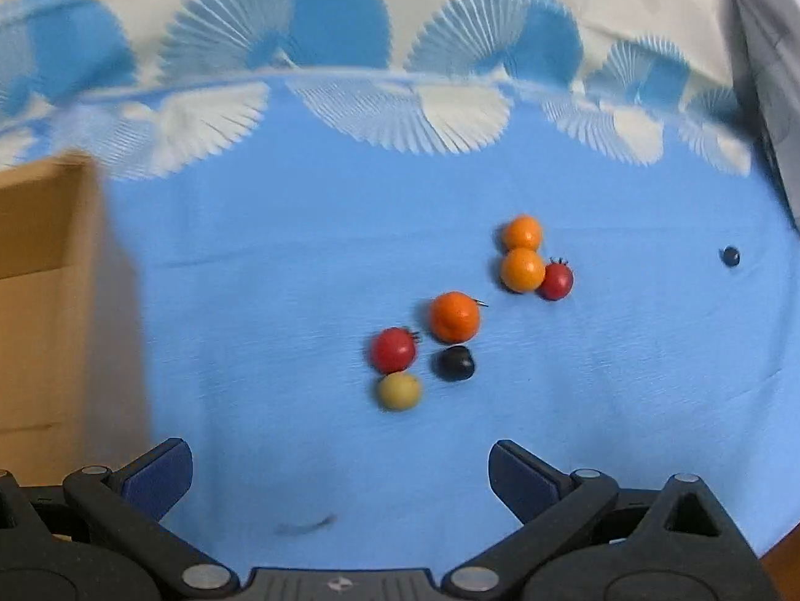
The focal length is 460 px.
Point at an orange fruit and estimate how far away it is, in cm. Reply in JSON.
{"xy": [453, 314], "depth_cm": 31.6}
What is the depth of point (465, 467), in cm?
29.1
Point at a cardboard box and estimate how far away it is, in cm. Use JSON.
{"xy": [3, 342], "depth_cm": 27.0}
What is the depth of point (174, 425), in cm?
28.9
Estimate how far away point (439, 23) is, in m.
0.454
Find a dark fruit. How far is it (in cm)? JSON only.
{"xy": [453, 364], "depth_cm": 31.3}
